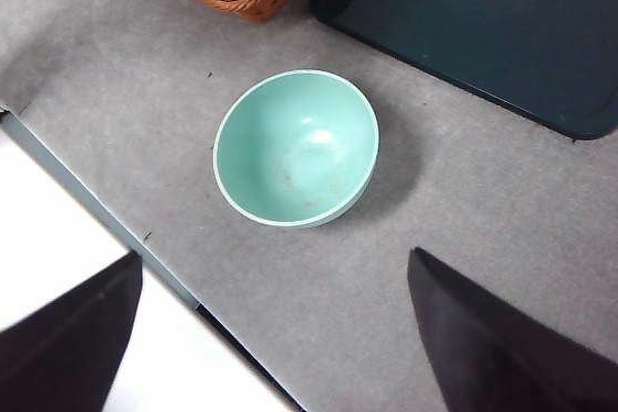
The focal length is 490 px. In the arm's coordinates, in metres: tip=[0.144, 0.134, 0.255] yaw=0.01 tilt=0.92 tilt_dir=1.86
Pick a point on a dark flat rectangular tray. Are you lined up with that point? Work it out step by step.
Dark flat rectangular tray: pixel (486, 0)
Where the gripper would land if it went straight down: (399, 360)
Gap right in the picture ≈ 0.102 m
Gap up in the picture ≈ 0.265 m
Picture right, in the arm's axes = (cos(yaw), sin(yaw)) = (cos(0.01), sin(0.01)) = (1.000, 0.010)
Picture up, in the arm's axes = (-sin(yaw), cos(yaw)) = (-0.010, 1.000)
Move = gap right × picture right + gap up × picture up = 0.102 × (1.000, 0.010) + 0.265 × (-0.010, 1.000) = (0.099, 0.266) m
Goal = tip + move = (0.144, 0.134) + (0.099, 0.266) = (0.243, 0.400) m
Length of the move = √(0.099² + 0.266²) = 0.284 m
Lined up (within 0.02 m)? 0.284 ≥ 0.02, so no
